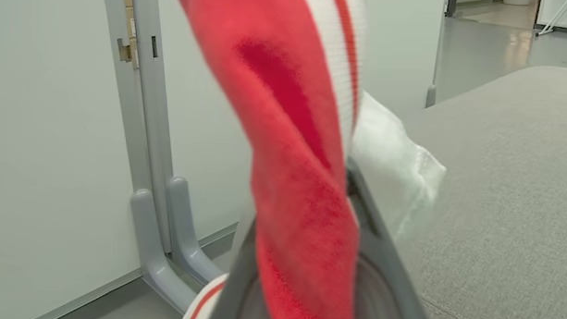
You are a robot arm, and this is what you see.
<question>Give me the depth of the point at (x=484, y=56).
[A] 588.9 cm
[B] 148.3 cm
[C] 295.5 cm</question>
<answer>C</answer>
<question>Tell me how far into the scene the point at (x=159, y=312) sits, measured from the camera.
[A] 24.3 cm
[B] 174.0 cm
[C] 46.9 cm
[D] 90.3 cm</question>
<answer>D</answer>
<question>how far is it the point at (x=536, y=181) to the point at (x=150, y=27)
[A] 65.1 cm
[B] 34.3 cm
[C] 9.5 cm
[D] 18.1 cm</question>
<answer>A</answer>
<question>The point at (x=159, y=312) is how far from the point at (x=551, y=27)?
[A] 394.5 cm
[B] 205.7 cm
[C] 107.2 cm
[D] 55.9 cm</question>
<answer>A</answer>
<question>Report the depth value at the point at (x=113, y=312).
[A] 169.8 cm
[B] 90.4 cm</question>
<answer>B</answer>
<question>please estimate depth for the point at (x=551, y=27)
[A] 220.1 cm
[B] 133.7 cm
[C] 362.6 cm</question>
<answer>C</answer>
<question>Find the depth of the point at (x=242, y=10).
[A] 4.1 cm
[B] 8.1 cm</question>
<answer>B</answer>
